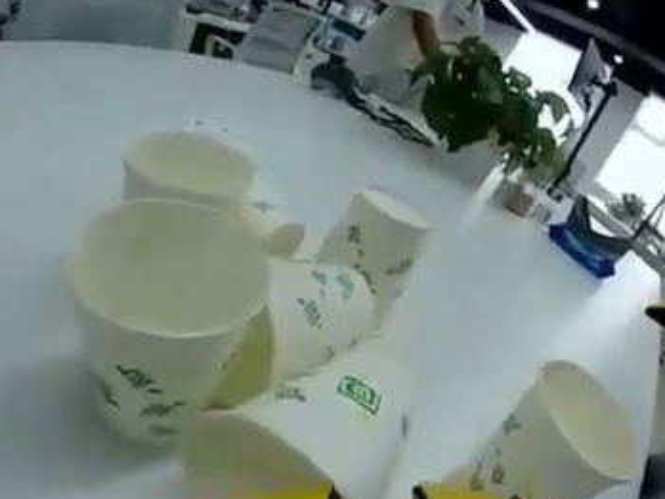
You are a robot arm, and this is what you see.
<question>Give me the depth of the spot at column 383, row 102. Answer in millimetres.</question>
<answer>1345 millimetres</answer>
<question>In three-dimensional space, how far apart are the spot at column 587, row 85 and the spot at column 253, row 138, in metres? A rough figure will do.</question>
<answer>2.17 metres</answer>
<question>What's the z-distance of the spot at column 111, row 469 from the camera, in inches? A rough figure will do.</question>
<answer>5 inches</answer>
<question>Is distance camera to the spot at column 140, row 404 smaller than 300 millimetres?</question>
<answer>yes</answer>
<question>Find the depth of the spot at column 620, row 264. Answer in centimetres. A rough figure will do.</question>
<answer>103 centimetres</answer>
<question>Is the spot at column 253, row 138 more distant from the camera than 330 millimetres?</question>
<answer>yes</answer>
